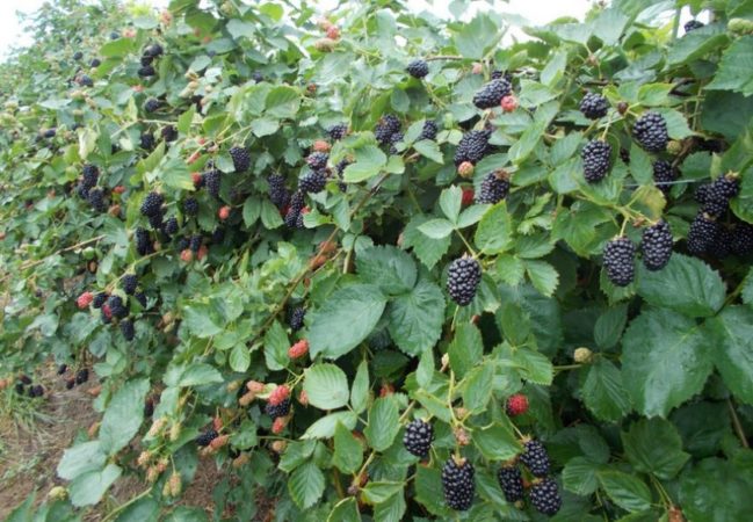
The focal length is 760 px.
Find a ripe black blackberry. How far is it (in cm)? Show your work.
Location: (458, 484)
Endpoints: (451, 457), (461, 510)
Size in the image = √((461 - 451)² + (510 - 457)²) = 54 px
True size ≈ 3.3 cm
Distance from the camera = focal length × true size / size in the image = 760 × 3.3 / 54 = 46.4 cm
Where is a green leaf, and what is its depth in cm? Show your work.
Location: (664, 361)
Endpoints: (656, 414), (671, 311)
Size in the image = √((671 - 656)² + (414 - 311)²) = 104 px
True size ≈ 6.6 cm
Distance from the camera = focal length × true size / size in the image = 760 × 6.6 / 104 = 48.2 cm
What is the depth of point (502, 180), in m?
0.528
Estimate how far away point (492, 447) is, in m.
0.462
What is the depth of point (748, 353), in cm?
45.1
